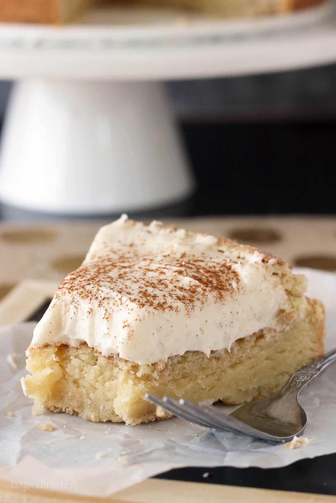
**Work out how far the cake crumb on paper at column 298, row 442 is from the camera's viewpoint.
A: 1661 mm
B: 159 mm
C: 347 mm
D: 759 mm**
C

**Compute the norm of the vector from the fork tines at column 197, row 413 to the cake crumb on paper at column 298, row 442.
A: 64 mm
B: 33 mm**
B

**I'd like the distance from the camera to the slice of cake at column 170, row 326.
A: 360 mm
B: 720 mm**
A

